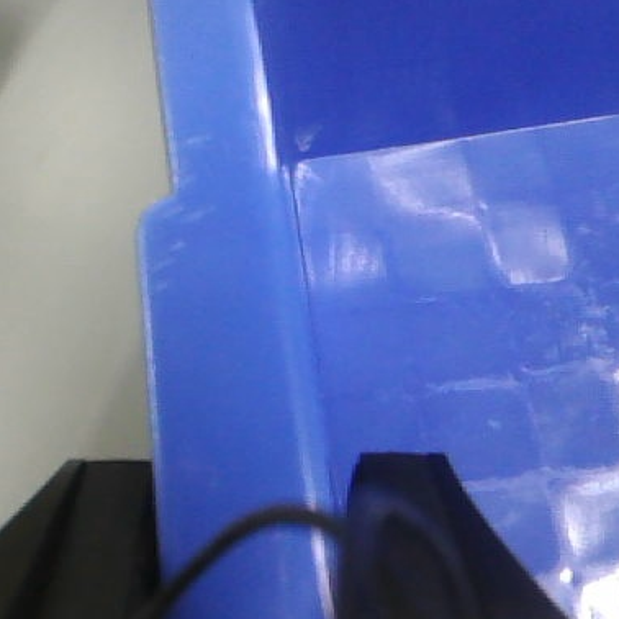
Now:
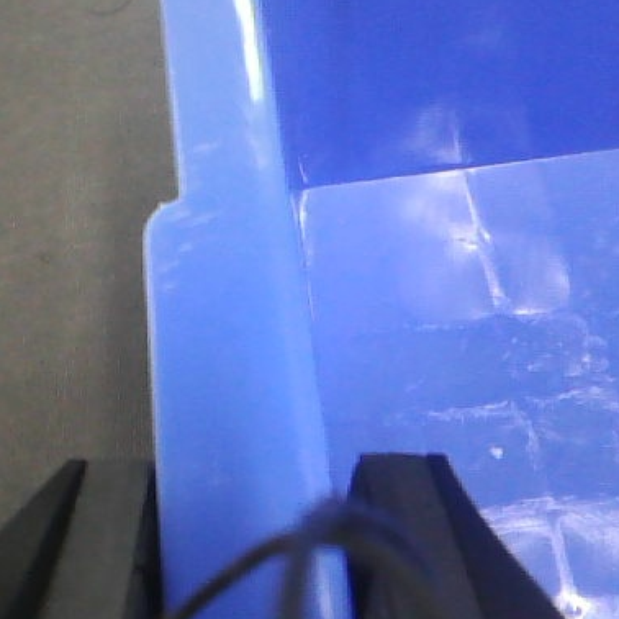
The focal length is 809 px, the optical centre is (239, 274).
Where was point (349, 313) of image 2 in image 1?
[350, 302]
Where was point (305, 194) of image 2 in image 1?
[300, 166]
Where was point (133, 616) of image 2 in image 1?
on the gripper
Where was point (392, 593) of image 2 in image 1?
on the gripper
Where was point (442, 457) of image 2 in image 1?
on the gripper
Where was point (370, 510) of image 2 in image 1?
on the gripper
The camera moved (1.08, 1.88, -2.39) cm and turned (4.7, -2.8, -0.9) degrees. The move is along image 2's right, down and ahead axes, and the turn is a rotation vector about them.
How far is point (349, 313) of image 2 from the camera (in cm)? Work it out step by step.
In image 1: (350, 302)
Lens distortion: small
With the camera's turn undone = (350, 302) rotated by (-4.7, 2.8, 0.9) degrees = (390, 371)
Parallax in y = 371 - 313 = 58 px
Pixels from centre = 371 - 274 = 97 px
Depth = (focal length × move down - pixels from centre × move ahead) / parallax = (809 × 1.88 - 97 × (-2.39)) / 58 = (1520.92 - (-231.83)) / 58 = 1752.75 / 58 = 30.2 cm
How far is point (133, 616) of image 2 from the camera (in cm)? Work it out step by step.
In image 1: it moves with the camera, so can't triangulate
Depth by eye ≈ 8.1 cm
